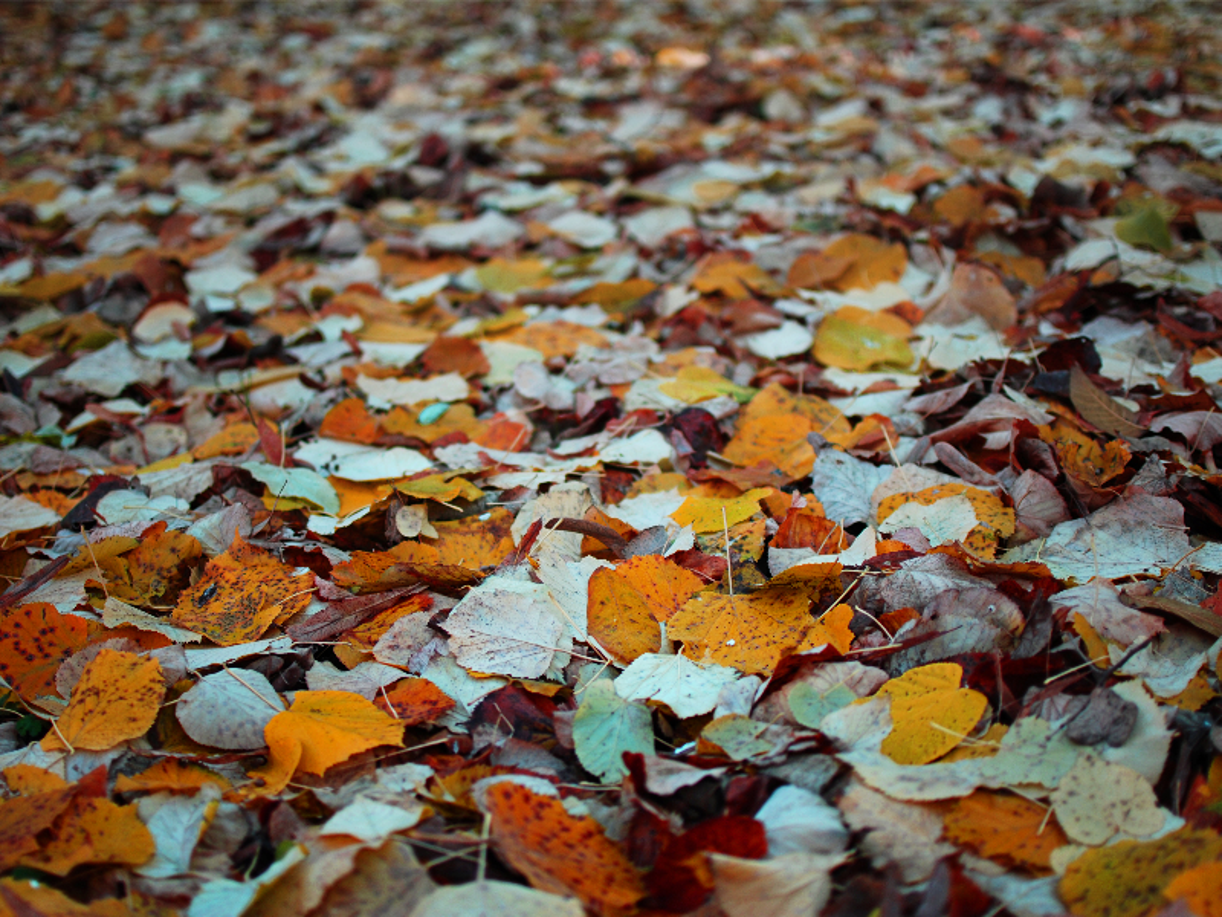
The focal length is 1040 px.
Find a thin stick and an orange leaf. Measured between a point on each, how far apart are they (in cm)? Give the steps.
Thin stick: pixel (727, 552), depth ≈ 50.0 cm
Orange leaf: pixel (744, 627), depth ≈ 47.4 cm
Difference across the image ≈ 3.2 cm
Depth difference = 50.0 − 47.4 = 2.6 cm
Distance = √(difference across the image² + depth difference²) = √(3.2² + 2.6²) = 4.1 cm
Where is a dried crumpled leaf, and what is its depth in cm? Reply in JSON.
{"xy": [323, 735], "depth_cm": 43.2}
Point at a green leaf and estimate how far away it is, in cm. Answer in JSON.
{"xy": [610, 731], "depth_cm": 43.2}
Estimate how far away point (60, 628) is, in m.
0.473
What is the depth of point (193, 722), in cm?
44.0
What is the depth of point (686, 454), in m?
0.611
